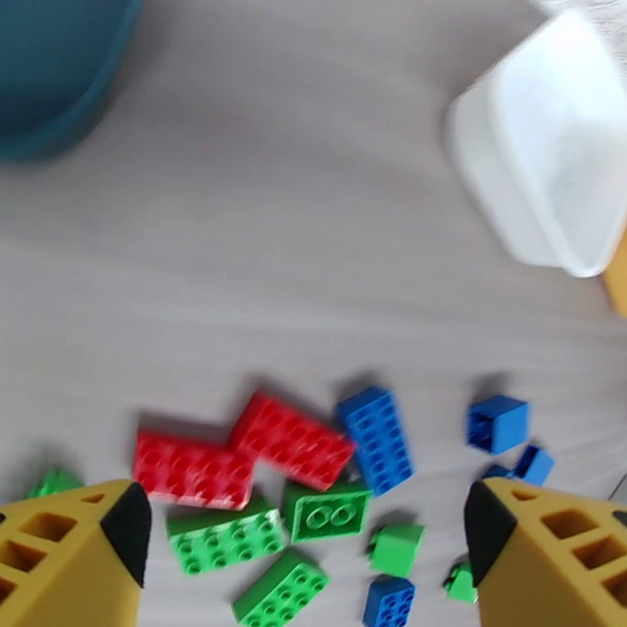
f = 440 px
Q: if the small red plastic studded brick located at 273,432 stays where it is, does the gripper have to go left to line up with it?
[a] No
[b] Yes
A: [b]
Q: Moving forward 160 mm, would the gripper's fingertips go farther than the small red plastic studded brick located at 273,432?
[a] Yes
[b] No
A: [a]
